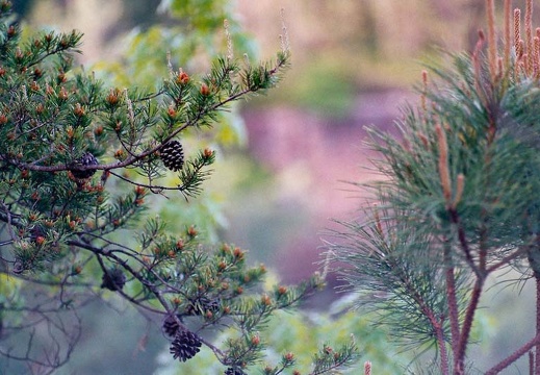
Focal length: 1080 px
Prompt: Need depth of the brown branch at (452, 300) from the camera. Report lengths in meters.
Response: 1.43 metres

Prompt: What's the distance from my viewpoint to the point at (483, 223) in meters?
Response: 1.34 metres

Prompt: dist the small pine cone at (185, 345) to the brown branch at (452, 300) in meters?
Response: 0.41 metres

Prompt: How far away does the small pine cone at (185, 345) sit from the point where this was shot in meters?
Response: 1.60 metres

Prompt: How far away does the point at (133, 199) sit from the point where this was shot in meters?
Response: 1.75 metres

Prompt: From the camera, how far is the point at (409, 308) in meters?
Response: 1.56 metres

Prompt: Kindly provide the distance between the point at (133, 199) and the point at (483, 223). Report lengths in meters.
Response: 0.63 metres

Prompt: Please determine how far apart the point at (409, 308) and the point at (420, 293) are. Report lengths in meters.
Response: 0.04 metres

